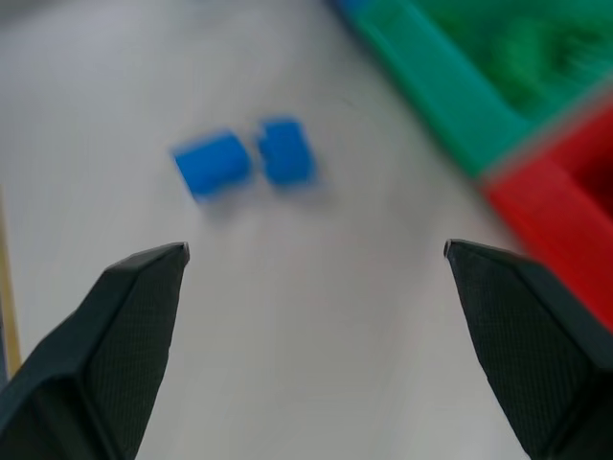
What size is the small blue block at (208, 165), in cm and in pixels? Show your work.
Real size ≈ 3.4 cm
Opposite edges: (183, 176), (245, 150)
Size in pixels = √((245 - 183)² + (176 - 150)²) = 67 px
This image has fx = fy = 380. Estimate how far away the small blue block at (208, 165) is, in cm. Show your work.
Depth = focal length × real size / size in pixels = 380 × 3.4 / 67 = 19.3 cm
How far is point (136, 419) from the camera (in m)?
0.068
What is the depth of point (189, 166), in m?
0.186
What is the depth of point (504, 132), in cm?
16.6
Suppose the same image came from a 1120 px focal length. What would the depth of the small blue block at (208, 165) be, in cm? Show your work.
Depth = focal length × real size / size in pixels = 1120 × 3.4 / 67 = 56.8 cm
